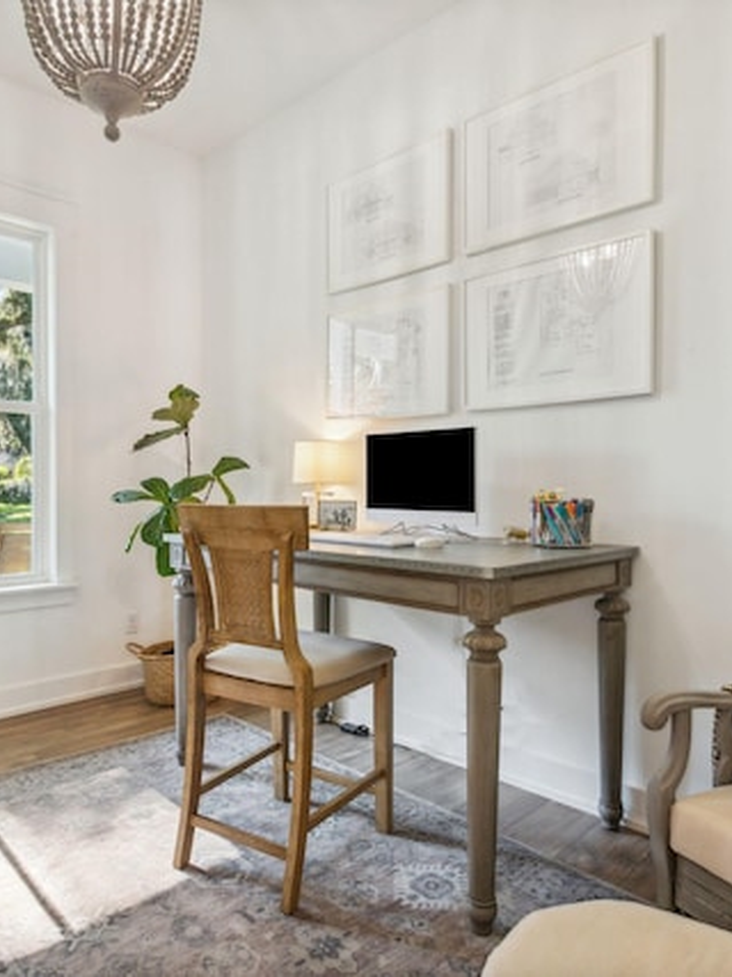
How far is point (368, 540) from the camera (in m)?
2.180
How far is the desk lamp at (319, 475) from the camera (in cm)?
284.4
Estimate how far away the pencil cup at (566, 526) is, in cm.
207.6
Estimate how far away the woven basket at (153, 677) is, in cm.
327.3
